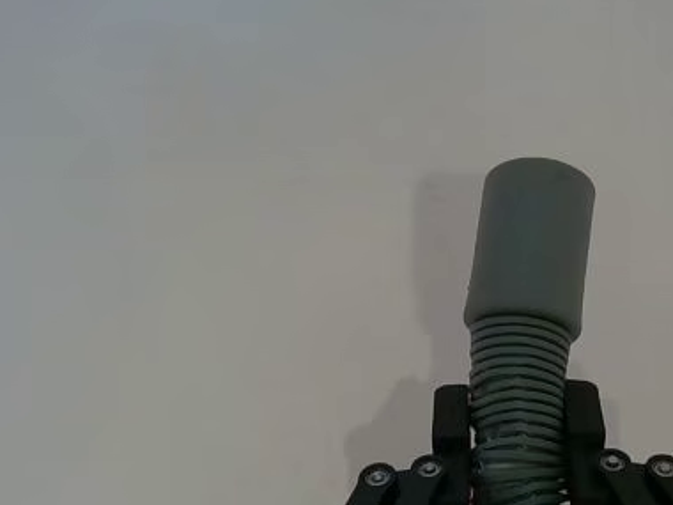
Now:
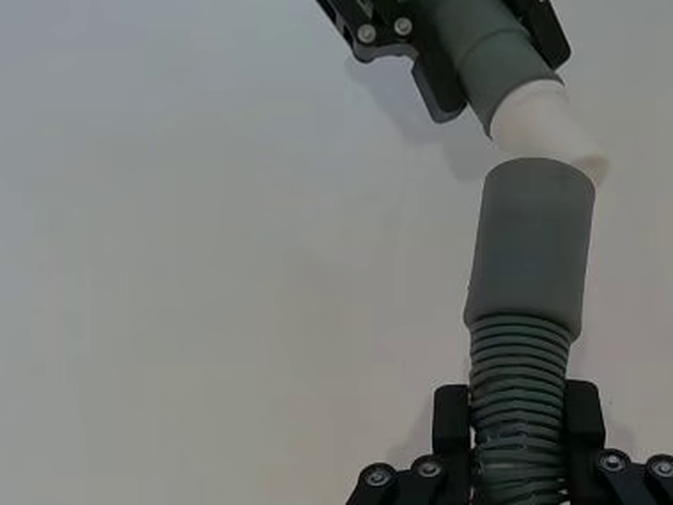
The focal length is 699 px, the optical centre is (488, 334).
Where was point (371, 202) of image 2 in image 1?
[97, 56]
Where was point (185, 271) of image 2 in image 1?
out of view
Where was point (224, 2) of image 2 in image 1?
out of view
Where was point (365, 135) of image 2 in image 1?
out of view
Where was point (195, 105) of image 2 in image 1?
out of view
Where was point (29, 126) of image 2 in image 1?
out of view
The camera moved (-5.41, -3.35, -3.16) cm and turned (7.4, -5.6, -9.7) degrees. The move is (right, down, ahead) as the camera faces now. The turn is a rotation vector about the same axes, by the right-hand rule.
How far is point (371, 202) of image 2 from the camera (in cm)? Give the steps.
Match in image 1: (97, 56)
Lens distortion: small
Without the rotation = (97, 56) rotated by (-7.4, 5.6, 9.7) degrees = (237, 115)
Shift in x = 237 - 371 = -134 px
Pixels from centre = 237 - 488 = -251 px
Depth = (focal length * move right - pixels from centre * move ahead) / shift = (699 * (-5.41) - (-251) * (-3.16)) / (-134) = (-3781.59 - 793.16) / (-134) = -4574.75 / (-134) = 34.1 cm
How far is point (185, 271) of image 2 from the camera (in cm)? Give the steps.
Match in image 1: out of view, so can't triangulate
Depth by eye: about 30.7 cm
